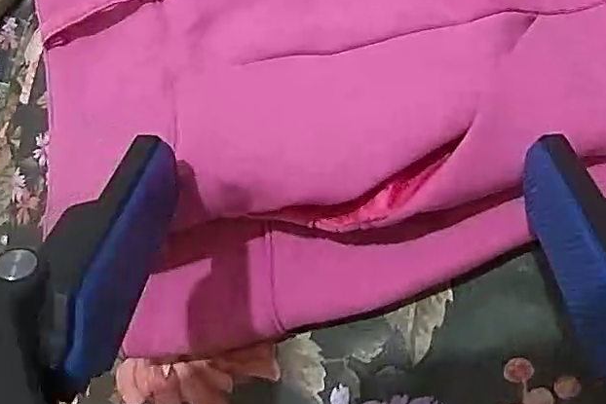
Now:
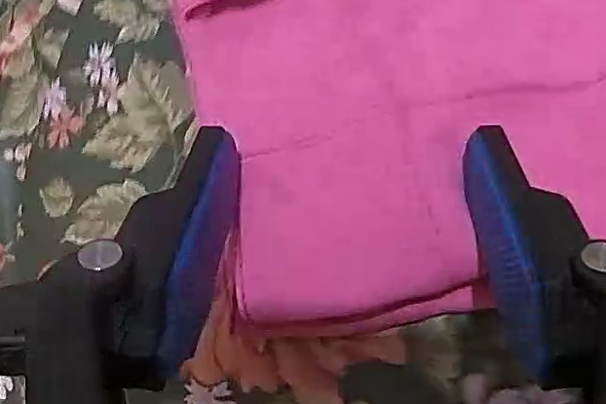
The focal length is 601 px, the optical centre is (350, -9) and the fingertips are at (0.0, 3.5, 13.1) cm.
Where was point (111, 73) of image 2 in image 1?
[50, 155]
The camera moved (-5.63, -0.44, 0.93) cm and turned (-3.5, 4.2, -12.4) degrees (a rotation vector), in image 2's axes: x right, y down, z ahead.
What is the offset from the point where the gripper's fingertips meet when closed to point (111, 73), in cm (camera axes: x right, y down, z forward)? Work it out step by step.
Match in image 1: (50, 155)
Lens distortion: too large to triangulate
Depth ≈ 18.0 cm
Right of the camera ≈ -7.6 cm
Down from the camera ≈ 2.6 cm
Offset = (right, down, depth) − fingertips = (-7.6, 2.6, 18.0) − (0.0, 3.5, 13.1) = (-7.6, -0.9, 4.9) cm
Between the fingers? no
